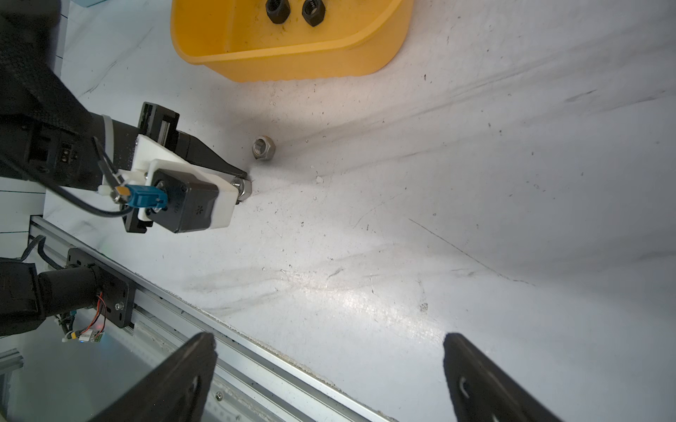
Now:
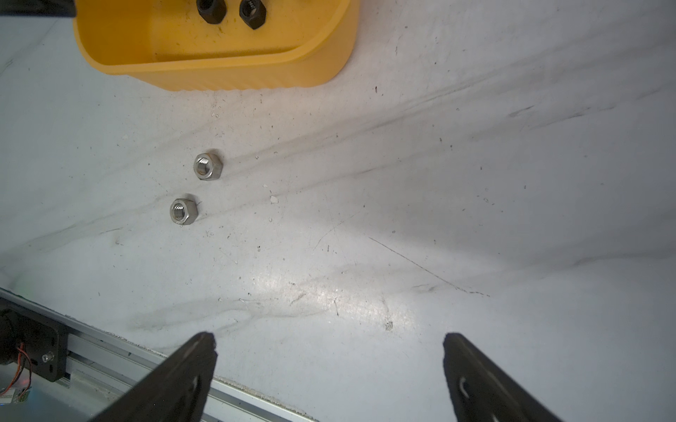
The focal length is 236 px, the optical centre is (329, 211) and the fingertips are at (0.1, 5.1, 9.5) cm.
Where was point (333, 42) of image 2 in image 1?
[388, 28]
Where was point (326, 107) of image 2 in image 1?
[375, 95]
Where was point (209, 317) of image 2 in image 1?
[253, 284]
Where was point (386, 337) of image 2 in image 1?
[420, 318]
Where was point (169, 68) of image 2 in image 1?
[243, 57]
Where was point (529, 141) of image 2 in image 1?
[588, 126]
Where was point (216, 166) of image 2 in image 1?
[270, 148]
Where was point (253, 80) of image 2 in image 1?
[309, 69]
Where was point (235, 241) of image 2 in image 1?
[281, 216]
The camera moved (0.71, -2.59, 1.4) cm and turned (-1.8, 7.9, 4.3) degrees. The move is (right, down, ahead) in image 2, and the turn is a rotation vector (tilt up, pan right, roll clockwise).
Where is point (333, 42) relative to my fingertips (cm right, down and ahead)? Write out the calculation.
In image 1: (388, 28)
Lens distortion: small, but non-square pixels can throw off triangulation
Depth by eye ≈ 15.0 cm
Right of the camera ≈ 0.3 cm
Down from the camera ≈ -10.0 cm
From the fingertips = (right, down, depth) - fingertips = (0.3, -10.0, 15.0) - (0.1, 5.1, 9.5) = (0.2, -15.1, 5.5) cm
Between the fingers? no
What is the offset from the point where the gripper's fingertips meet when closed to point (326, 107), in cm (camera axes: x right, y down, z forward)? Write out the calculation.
In image 1: (375, 95)
Lens distortion: small
With the camera's turn undone = (375, 95) rotated by (1.8, -7.9, -4.3) degrees = (333, 86)
Shift in y = 86 - 107 = -21 px
Pixels from centre = 86 - 211 = -125 px
Depth = (focal length * move down - pixels from centre * move ahead) / shift = (236 * (-2.59) - (-125) * 1.4) / (-21) = (-611.24 - (-175)) / (-21) = -436.24 / (-21) = 20.8 cm
Right of the camera ≈ -0.2 cm
Down from the camera ≈ -8.5 cm
From the fingertips = (right, down, depth) - fingertips = (-0.2, -8.5, 20.8) - (0.1, 5.1, 9.5) = (-0.3, -13.6, 11.3) cm
Between the fingers? no
